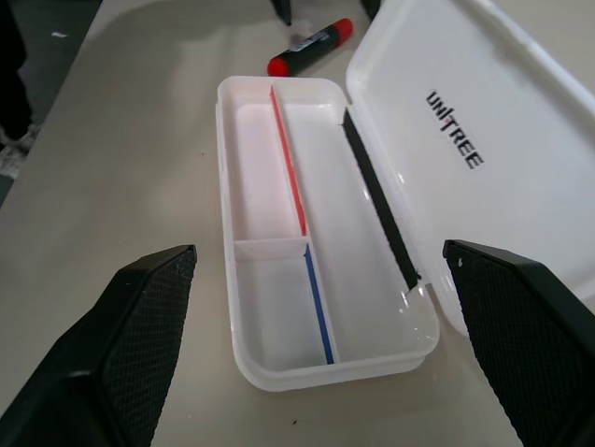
(1) Assess if pixel column 155, row 209 is at a larger distance from the camera than pixel column 553, row 160. Write 1 for yes and 0 for no.
Solution: 1
(2) Please determine how far apart pixel column 553, row 160 and pixel column 155, row 209 are. [millimeters]
Solution: approximately 184 millimeters
(3) distance camera pixel column 477, row 218
[millimeters]
Solution: approximately 158 millimeters
(4) Can you tell me whether pixel column 394, row 360 or pixel column 161, row 257 is closer to the camera?
Solution: pixel column 161, row 257
(5) Find the distance between pixel column 359, row 59 and the camera. [millimeters]
Solution: approximately 248 millimeters
(6) Checking: how far is pixel column 297, row 232 from my camera right now? [millimeters]
Solution: approximately 198 millimeters
